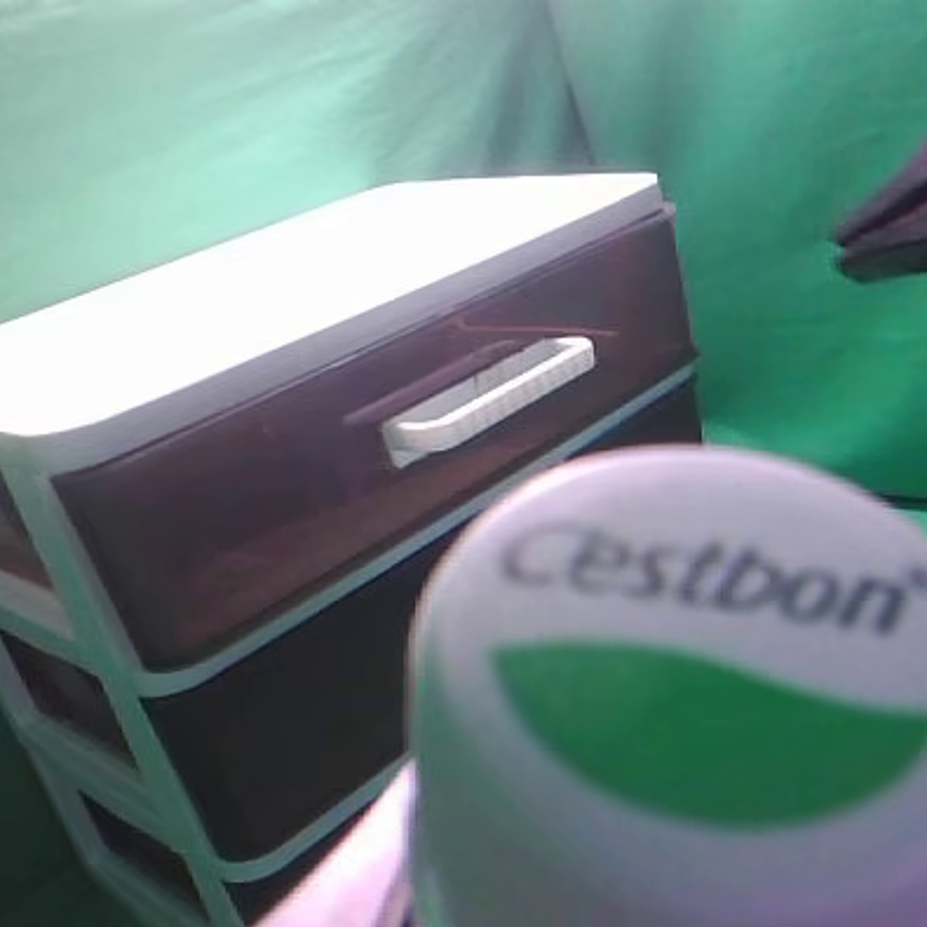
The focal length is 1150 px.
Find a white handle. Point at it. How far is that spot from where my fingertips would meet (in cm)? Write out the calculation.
Where the fingertips would meet: at (641, 829), depth ≈ 12.0 cm
White handle: at (461, 411), depth ≈ 46.8 cm
Forward = object depth - fingertip depth = 46.8 - 12.0 = 34.8 cm
Right of the fingertips ≈ -6.7 cm
Down from the fingertips ≈ -7.8 cm
Straight-line distance = sqrt(forward^2 + right^2 + down^2) = sqrt(34.8^2 + (-6.7)^2 + (-7.8)^2) = 36.3 cm
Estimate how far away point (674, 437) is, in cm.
62.8
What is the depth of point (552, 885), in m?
0.061
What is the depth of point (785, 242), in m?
0.782
